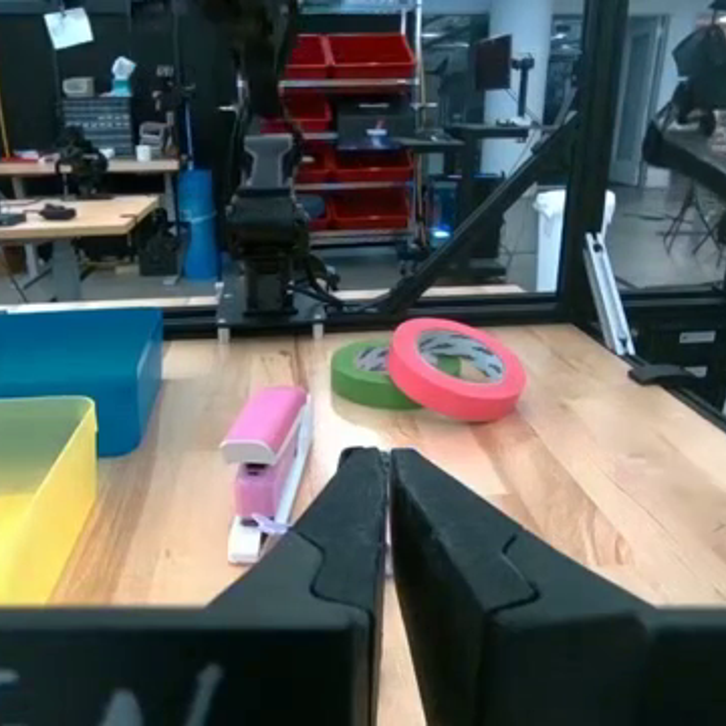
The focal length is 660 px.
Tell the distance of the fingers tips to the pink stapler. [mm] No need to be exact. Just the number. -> 237
